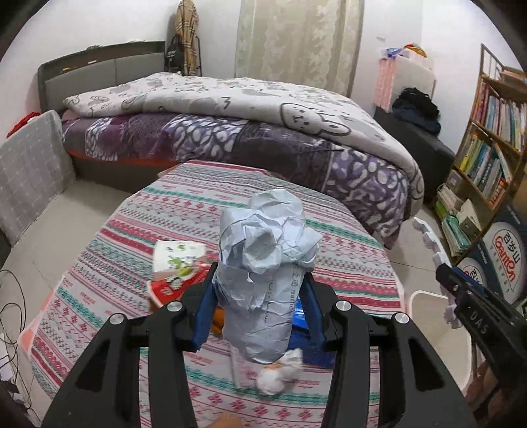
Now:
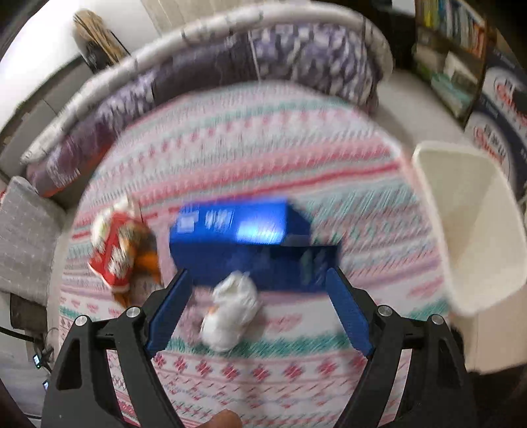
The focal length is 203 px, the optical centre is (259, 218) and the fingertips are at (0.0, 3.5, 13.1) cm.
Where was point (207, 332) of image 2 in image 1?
[265, 380]
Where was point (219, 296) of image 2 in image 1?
[286, 360]
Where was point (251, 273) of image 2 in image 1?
[303, 350]
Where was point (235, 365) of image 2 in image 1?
[266, 406]
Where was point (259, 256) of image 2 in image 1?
[305, 338]
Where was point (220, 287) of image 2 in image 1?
[288, 355]
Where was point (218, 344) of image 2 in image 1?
[270, 389]
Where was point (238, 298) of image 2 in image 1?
[298, 364]
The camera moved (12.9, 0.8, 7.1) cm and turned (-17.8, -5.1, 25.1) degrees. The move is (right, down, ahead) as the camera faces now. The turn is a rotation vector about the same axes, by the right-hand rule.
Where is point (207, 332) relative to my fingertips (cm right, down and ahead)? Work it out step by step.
In image 1: (265, 380)
Lens distortion: too large to triangulate
Depth ≈ 14.0 cm
Right of the camera ≈ -4.2 cm
Down from the camera ≈ 9.2 cm
From the fingertips = (right, down, depth) - fingertips = (-4.2, 9.2, 14.0) - (0.0, 3.5, 13.1) = (-4.2, 5.7, 0.9) cm
Between the fingers? no
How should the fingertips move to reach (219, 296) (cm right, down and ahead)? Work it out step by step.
In image 1: (286, 360)
Lens distortion: too large to triangulate
Depth ≈ 14.1 cm
Right of the camera ≈ -3.0 cm
Down from the camera ≈ 5.8 cm
From the fingertips = (right, down, depth) - fingertips = (-3.0, 5.8, 14.1) - (0.0, 3.5, 13.1) = (-3.0, 2.3, 1.0) cm
Between the fingers? no
